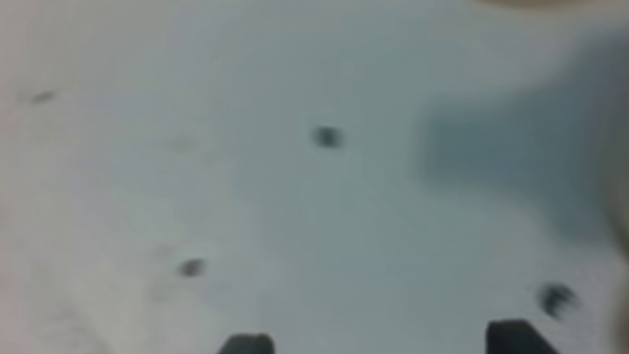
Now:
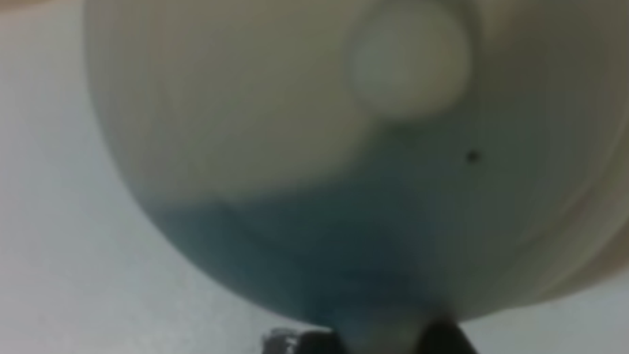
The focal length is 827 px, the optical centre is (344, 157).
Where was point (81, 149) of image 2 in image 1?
[479, 103]
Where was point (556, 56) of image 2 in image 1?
out of view
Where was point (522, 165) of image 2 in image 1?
out of view
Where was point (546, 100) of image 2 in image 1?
out of view
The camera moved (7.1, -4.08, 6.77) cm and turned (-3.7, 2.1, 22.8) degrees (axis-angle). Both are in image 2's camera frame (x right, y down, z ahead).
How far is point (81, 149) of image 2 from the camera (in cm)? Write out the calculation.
Same point in image 1: (479, 103)
Lens distortion: small
With the camera's turn undone = (479, 103) rotated by (3.7, -2.1, -22.8) degrees = (408, 8)
Shift in x = 408 - 81 = 327 px
Pixels from centre = 408 - 344 = 64 px
Depth = (focal length * move right - pixels from centre * move ahead) / shift = (827 * 7.1 - 64 * 6.77) / 327 = (5871.7 - 433.28) / 327 = 5438.42 / 327 = 16.6 cm
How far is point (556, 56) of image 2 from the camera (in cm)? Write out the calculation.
Same point in image 1: out of view, so can't triangulate
Estimated depth: about 14.7 cm
